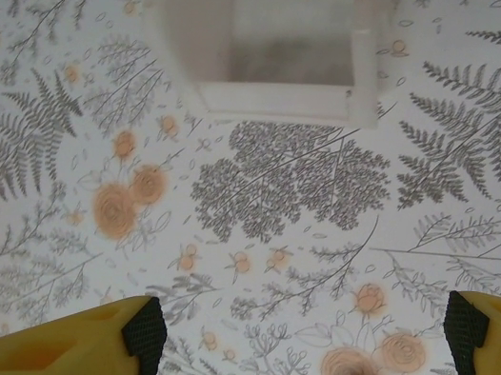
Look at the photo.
How should the jaws travel relative to themselves to get to the white bin @ (279, 98)?
left by 1.2 centimeters / up by 1.9 centimeters / forward by 13.8 centimeters
